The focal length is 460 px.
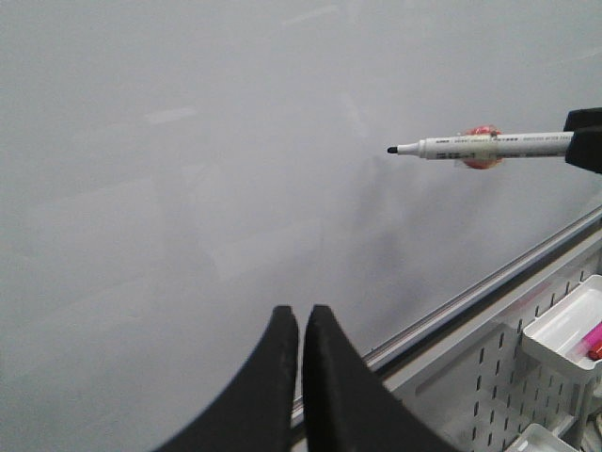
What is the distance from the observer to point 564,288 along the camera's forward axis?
647 millimetres

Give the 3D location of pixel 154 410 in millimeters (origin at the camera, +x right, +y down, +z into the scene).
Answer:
(-87, 120, 277)

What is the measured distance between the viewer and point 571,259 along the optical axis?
603 mm

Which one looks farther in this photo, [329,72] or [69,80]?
[329,72]

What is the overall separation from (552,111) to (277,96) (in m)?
0.326

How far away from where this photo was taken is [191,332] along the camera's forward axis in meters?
0.276

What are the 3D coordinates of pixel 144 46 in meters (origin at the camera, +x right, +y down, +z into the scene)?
(-0.072, -0.074, 0.215)

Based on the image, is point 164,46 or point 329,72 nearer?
point 164,46

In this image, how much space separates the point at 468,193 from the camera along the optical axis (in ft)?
1.358

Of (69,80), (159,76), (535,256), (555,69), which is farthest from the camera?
(535,256)

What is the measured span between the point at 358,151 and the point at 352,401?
255mm

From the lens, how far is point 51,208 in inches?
8.29

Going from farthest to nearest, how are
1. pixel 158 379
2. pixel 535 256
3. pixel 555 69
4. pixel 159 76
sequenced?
1. pixel 535 256
2. pixel 555 69
3. pixel 158 379
4. pixel 159 76

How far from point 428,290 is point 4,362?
12.76 inches

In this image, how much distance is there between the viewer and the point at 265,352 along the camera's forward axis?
0.088 m

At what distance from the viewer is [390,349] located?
405 mm

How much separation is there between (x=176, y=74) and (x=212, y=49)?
23mm

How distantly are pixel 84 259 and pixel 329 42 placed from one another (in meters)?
0.181

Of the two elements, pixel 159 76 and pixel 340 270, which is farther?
pixel 340 270

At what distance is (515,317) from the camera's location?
0.573 metres

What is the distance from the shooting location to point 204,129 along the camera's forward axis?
245 millimetres

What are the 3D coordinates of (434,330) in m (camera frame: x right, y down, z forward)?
(0.125, 0.115, 0.439)

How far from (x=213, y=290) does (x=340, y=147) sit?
0.402ft
